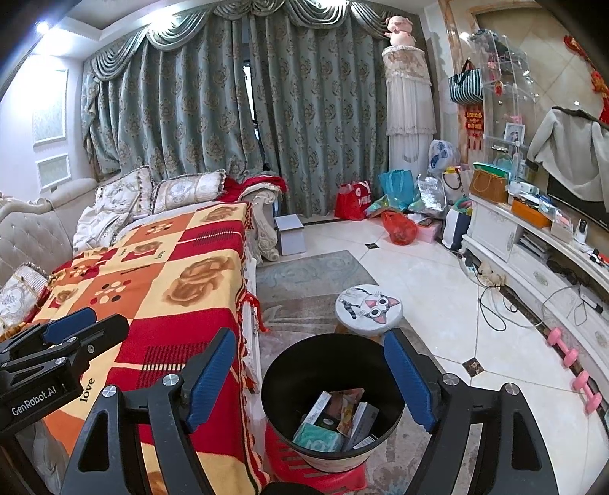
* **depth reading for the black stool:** Not found
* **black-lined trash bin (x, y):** [305, 366]
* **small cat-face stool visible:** Yes
